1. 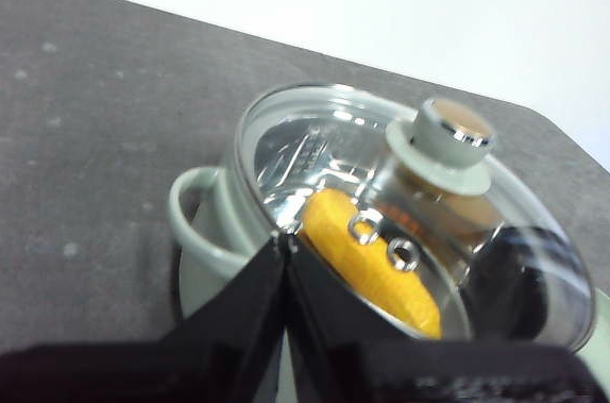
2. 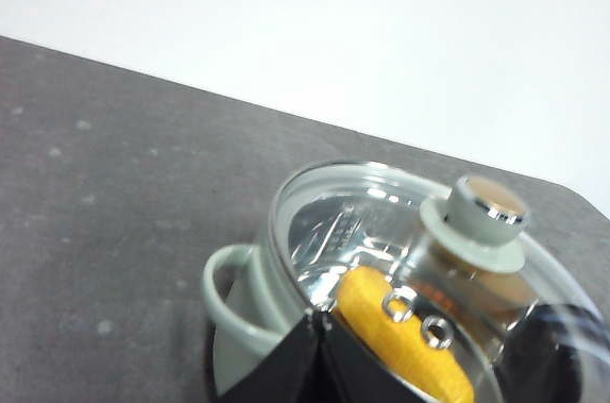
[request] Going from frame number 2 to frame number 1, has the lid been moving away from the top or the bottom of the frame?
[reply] the bottom
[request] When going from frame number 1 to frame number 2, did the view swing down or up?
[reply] up
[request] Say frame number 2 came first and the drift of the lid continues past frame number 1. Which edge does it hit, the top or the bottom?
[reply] the top
